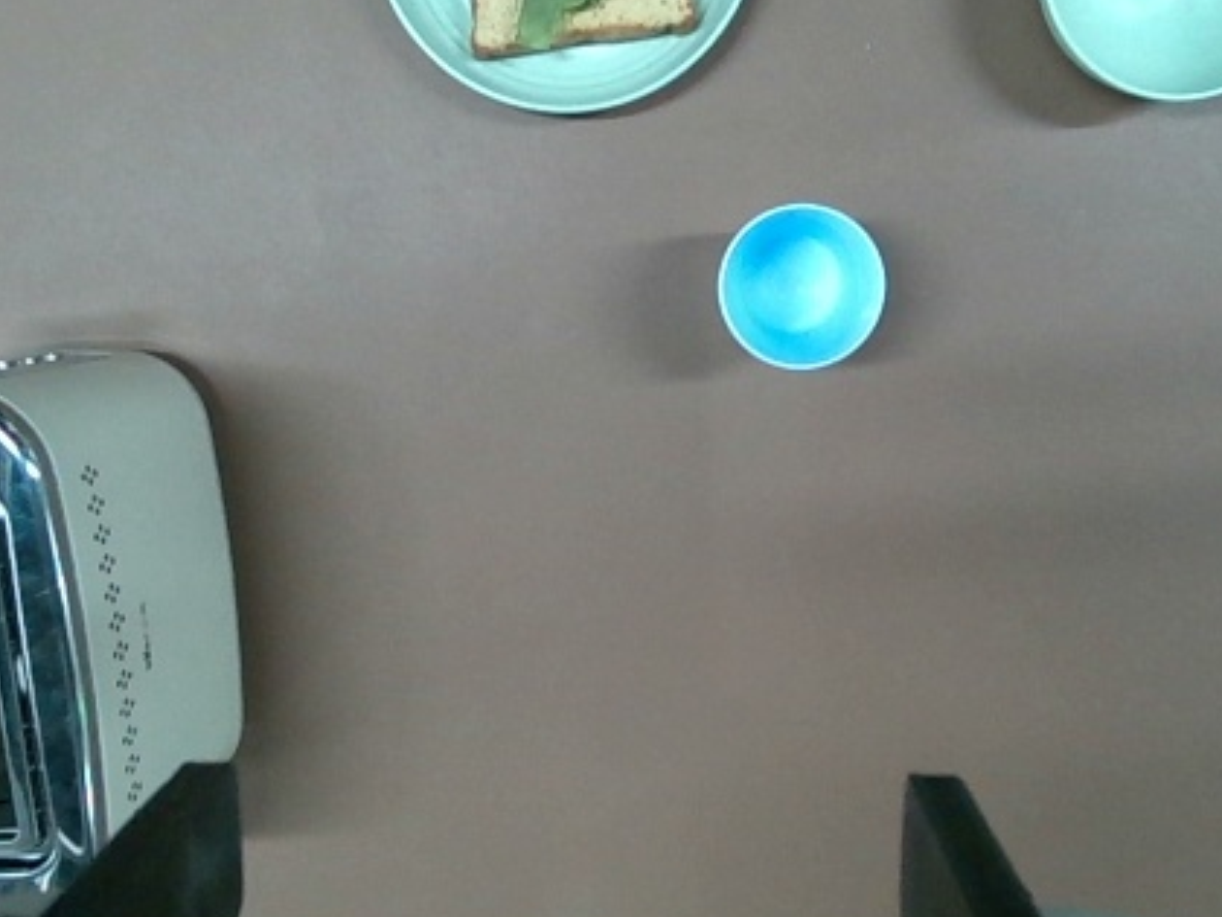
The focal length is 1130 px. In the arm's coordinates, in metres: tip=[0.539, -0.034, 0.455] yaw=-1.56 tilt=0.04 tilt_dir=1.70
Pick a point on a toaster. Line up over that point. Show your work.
Toaster: at (24, 513)
Spot straight below the gripper: (657, 444)
Gap right in the picture ≈ -0.254 m
Gap up in the picture ≈ -0.003 m
Picture right, in the arm's axes = (cos(yaw), sin(yaw)) = (cos(-1.56), sin(-1.56)) = (0.011, -1.000)
Picture up, in the arm's axes = (-sin(yaw), cos(yaw)) = (1.000, 0.011)
Move = gap right × picture right + gap up × picture up = -0.254 × (0.011, -1.000) + (-0.003) × (1.000, 0.011) = (-0.006, 0.254) m
Goal = tip + move = (0.539, -0.034) + (-0.006, 0.254) = (0.533, 0.220) m
Distance to move = √((-0.006)² + 0.254²) = 0.254 m
Lined up before moving (within 0.02 m)? 0.254 ≥ 0.02, so no
